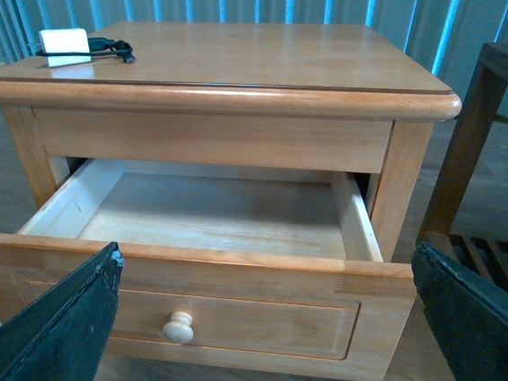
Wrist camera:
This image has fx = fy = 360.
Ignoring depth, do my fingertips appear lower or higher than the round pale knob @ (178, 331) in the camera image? higher
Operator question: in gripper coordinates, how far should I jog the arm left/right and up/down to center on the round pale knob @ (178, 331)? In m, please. left 0.051, down 0.186
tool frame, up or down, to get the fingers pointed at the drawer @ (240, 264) down
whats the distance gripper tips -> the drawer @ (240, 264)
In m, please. 0.169
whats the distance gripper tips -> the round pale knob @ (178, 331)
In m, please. 0.221
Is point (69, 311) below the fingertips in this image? yes
